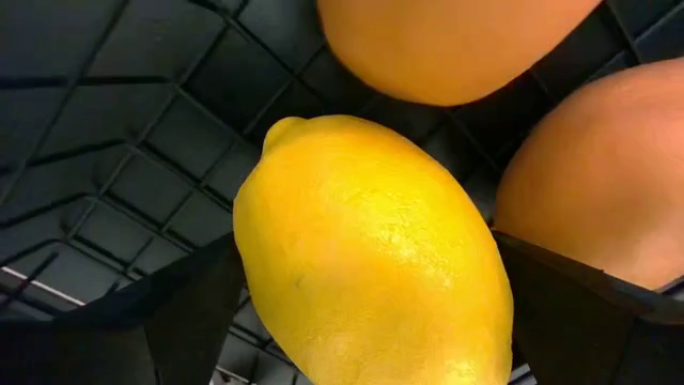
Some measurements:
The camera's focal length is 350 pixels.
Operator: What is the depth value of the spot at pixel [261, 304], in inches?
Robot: 3.4 in
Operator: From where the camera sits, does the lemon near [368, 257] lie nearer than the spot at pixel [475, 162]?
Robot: yes
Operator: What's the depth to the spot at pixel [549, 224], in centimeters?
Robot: 9.3 cm
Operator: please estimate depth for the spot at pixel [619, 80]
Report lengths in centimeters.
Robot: 9.0 cm
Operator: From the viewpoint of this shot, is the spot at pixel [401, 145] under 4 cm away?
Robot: no
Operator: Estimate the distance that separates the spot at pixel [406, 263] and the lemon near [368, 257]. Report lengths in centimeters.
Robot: 0.8 cm
